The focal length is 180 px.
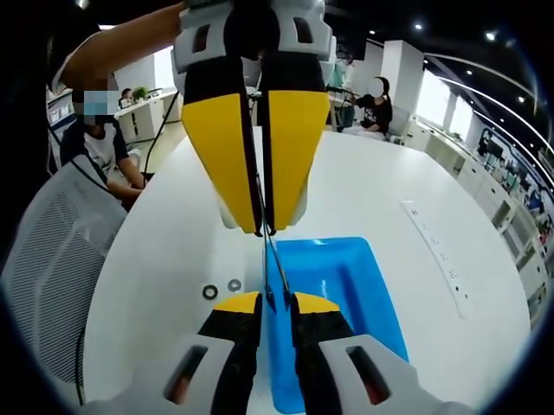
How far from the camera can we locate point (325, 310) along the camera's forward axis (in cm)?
7.9

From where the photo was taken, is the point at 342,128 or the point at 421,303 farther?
the point at 342,128

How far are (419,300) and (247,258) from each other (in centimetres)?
25.9

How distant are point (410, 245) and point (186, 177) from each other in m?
0.47

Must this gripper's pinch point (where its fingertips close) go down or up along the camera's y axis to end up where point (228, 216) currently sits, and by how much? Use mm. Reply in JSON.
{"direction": "up", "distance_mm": 60}

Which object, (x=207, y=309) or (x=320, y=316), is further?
(x=207, y=309)

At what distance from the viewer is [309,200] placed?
331 millimetres

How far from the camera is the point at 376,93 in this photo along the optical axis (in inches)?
56.70

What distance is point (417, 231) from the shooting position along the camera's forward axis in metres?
0.29

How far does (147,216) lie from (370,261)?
348 millimetres

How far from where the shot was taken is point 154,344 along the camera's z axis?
0.12 m

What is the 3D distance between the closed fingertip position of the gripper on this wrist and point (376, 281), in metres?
0.11

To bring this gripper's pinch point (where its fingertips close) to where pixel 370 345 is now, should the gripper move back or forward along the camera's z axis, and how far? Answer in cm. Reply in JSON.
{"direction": "back", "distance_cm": 7.8}

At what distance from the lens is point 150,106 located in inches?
83.85

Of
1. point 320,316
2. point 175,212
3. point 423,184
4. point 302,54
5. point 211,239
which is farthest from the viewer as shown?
point 423,184

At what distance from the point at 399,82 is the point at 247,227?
4.33m

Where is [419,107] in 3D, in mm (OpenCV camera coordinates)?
(3304, -2449, 2833)

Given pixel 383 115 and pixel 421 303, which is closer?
pixel 421 303

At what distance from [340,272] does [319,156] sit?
351 millimetres

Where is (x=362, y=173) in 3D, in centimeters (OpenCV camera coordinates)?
(21.5, -9.8, 43.4)

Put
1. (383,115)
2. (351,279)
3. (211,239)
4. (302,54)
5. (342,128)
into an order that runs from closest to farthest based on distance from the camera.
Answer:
(302,54), (351,279), (211,239), (383,115), (342,128)

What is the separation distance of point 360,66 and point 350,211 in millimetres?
4352

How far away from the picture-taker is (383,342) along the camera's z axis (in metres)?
0.13

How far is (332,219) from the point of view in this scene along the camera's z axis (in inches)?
11.72

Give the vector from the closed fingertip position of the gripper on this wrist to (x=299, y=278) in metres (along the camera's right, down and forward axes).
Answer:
(0.020, 0.020, 0.085)

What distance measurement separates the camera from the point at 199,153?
0.05 meters

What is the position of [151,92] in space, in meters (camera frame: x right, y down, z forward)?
(-2.764, -2.556, 2.586)
